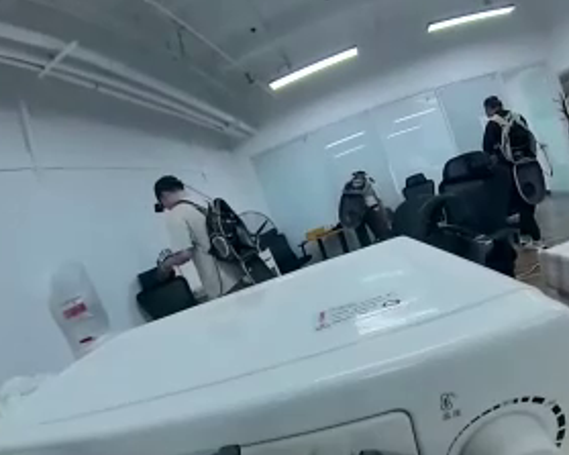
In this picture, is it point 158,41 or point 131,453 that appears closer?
point 131,453

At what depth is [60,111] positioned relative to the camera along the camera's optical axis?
2.698 metres

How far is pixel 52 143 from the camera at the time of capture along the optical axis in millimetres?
2503

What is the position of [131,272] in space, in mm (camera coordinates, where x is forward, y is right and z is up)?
(2872, -1508, -396)

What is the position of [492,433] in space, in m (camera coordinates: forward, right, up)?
(0.084, 0.078, -0.073)

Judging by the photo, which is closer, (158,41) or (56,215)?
(56,215)

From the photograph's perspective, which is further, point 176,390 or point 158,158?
point 158,158

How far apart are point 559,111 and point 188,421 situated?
6805mm

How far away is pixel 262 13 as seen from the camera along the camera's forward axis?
4.443m

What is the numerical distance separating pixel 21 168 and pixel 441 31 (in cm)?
647.2

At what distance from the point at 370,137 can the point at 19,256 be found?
17.521 feet

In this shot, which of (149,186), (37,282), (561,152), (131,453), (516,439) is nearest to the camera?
(516,439)

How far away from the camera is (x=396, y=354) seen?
0.323 feet

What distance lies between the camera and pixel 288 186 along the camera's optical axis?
5.984 metres

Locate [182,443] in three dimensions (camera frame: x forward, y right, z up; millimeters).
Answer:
(107, -45, -89)

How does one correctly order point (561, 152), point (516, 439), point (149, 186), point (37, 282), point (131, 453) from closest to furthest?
point (516, 439), point (131, 453), point (37, 282), point (149, 186), point (561, 152)

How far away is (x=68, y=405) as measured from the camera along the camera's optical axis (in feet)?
0.503

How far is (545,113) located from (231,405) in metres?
6.765

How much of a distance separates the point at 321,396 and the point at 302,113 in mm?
6263

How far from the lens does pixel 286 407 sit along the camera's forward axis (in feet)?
0.329

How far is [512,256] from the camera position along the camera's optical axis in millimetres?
1561

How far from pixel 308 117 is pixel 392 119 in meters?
1.529

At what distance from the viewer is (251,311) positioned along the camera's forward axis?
0.219 meters
